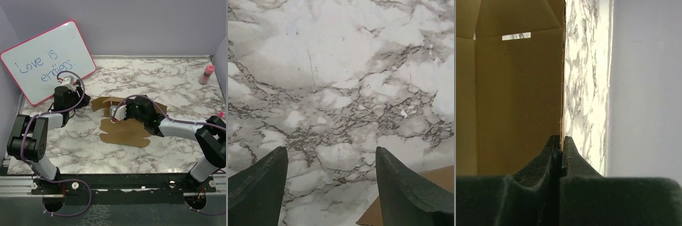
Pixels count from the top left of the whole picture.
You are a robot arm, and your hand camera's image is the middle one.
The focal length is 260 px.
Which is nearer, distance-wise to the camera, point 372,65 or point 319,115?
point 319,115

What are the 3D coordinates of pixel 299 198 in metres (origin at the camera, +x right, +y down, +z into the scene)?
(-0.031, 0.064, 0.195)

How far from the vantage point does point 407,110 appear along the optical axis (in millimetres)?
261

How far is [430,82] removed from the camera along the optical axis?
0.285m

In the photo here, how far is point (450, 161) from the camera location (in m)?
0.275

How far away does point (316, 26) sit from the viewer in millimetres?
232

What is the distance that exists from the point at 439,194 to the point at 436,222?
0.027 metres

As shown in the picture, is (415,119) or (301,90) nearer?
(301,90)

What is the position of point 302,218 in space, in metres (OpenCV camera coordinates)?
(-0.029, 0.078, 0.192)

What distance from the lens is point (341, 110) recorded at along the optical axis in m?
0.226

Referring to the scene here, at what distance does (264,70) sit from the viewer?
20.2 cm

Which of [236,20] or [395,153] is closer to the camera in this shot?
[236,20]

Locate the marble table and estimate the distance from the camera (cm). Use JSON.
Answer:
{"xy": [326, 45], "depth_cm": 23.3}

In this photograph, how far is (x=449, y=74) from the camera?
302 millimetres

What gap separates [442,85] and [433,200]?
24.2 cm

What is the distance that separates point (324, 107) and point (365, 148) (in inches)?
2.01

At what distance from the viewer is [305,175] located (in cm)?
20.0

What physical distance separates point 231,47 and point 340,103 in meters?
0.095
